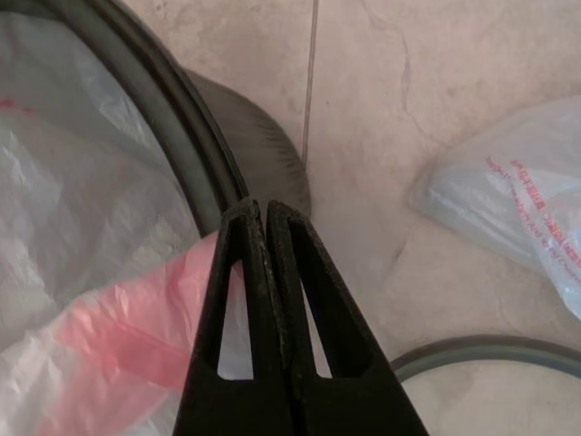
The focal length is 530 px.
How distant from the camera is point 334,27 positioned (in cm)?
36.3

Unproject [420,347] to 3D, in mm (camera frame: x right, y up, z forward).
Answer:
(92, -93, 385)

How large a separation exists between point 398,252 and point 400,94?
0.358ft

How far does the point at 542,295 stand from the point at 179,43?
0.312m

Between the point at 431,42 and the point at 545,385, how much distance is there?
241 mm

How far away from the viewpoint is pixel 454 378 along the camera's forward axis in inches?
15.00

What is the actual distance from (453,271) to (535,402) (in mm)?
104

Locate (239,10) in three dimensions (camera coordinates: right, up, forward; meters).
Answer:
(-0.038, 0.151, 0.380)

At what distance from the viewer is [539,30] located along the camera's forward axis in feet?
1.080

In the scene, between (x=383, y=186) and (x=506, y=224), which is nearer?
(x=506, y=224)

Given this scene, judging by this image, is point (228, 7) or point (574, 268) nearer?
point (574, 268)

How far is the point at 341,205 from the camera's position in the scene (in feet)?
1.267

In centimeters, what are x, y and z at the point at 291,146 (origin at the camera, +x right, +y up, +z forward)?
(0.0, 5.2, 38.0)

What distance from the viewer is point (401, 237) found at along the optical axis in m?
0.381

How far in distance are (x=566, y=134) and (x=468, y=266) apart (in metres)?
0.120

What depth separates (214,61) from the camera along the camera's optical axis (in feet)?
1.266

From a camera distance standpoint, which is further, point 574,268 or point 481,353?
point 481,353

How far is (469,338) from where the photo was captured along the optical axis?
378 millimetres

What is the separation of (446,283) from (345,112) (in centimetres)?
13.8

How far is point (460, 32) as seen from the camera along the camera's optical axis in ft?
1.123

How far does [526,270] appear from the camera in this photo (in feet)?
1.197
